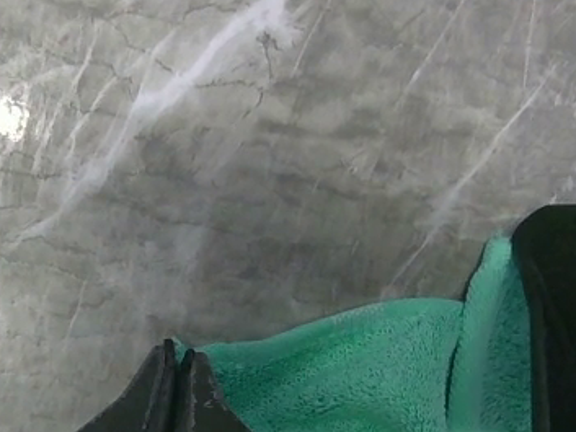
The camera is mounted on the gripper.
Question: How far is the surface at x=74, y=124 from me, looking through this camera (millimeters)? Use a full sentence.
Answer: The range from the camera to the surface at x=74, y=124 is 138 mm.

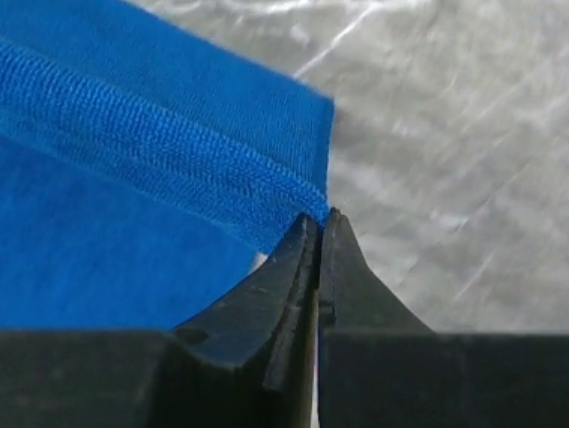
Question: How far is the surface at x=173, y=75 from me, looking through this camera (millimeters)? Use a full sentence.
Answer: The range from the camera to the surface at x=173, y=75 is 217 mm.

